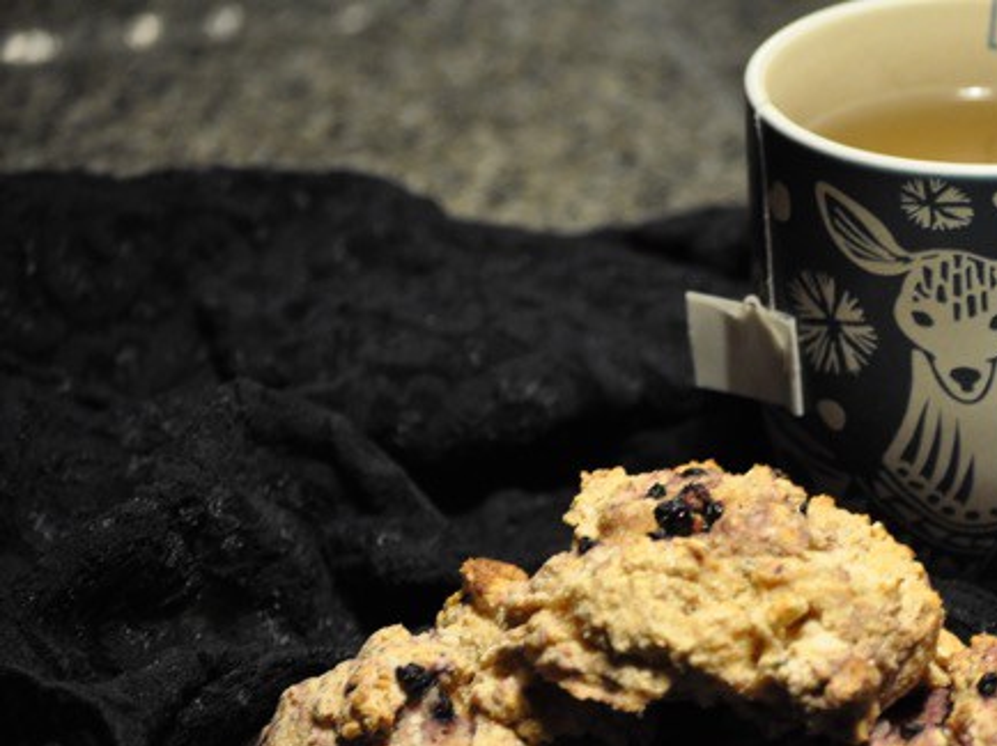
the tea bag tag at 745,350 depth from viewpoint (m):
0.526
